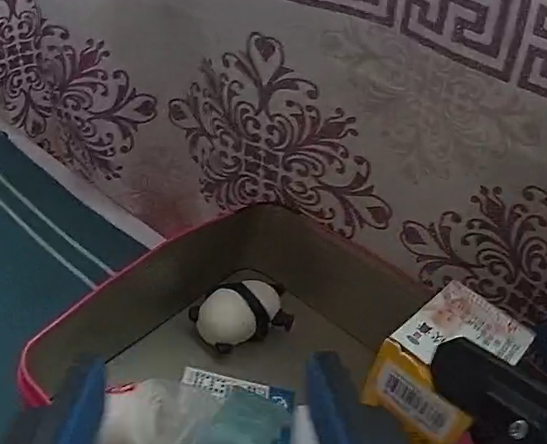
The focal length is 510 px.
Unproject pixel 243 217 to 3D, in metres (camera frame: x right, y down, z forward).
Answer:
(-0.017, -0.002, 0.290)

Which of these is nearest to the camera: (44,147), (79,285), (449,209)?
(449,209)

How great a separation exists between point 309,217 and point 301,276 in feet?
0.123

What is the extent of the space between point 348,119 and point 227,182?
0.316 ft

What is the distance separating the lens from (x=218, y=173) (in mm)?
305

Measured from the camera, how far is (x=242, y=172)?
29.5 cm

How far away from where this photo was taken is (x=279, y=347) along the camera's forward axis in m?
0.280

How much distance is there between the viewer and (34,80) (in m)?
0.370

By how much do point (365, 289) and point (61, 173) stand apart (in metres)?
0.243

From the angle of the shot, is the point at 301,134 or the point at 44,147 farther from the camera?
the point at 44,147

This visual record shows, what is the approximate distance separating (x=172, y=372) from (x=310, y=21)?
7.29 inches

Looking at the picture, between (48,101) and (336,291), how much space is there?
28.2cm

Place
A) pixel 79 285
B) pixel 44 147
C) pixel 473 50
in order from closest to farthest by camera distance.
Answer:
1. pixel 473 50
2. pixel 79 285
3. pixel 44 147

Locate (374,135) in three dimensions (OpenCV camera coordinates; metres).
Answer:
(0.048, -0.041, 0.236)

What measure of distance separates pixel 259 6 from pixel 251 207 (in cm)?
11.6

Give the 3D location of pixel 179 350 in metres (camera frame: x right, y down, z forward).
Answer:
(-0.049, 0.069, 0.263)

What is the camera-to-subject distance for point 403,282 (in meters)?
0.275

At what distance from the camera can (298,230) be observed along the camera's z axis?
0.973 ft

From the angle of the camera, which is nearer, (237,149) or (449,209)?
(449,209)

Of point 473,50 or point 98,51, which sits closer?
point 473,50

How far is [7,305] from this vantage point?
0.856 ft

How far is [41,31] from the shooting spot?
259mm

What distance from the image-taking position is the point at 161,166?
33.2 cm
